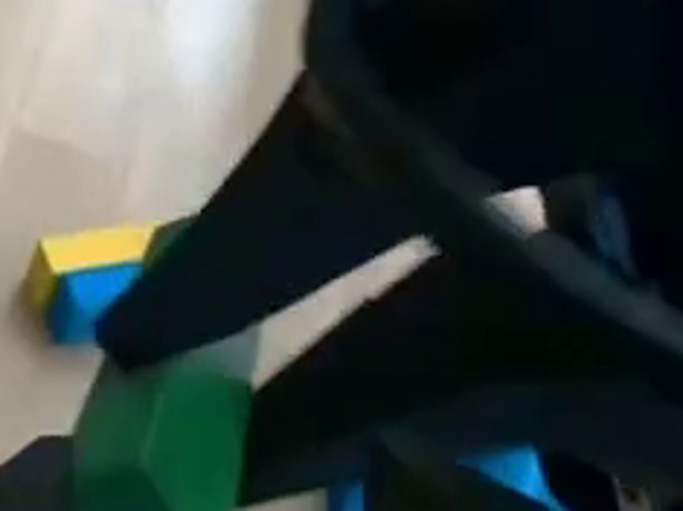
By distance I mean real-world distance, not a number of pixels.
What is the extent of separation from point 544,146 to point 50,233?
22.6cm

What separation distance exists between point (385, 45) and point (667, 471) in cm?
8.1

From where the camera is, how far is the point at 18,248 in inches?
12.34

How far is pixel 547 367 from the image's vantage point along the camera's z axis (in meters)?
0.152

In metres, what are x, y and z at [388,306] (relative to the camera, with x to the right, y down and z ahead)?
(0.007, 0.009, 0.175)

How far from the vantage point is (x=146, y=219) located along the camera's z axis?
349 mm

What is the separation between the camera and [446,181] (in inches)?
5.00

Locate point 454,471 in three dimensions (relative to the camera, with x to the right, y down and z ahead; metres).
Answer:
(0.011, 0.022, 0.097)

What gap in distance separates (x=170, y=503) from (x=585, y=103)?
0.247 ft

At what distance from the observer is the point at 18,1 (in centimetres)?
37.8

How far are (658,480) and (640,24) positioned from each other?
7.3 cm

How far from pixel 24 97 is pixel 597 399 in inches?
10.51

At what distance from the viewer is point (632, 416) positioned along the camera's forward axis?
0.512ft

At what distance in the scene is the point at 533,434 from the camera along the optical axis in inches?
6.16

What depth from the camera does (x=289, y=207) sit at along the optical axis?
137 mm

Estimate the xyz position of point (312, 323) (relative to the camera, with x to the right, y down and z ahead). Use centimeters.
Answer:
(-1.2, 2.6, 36.1)

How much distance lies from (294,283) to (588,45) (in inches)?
1.89

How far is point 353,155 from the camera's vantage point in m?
0.136
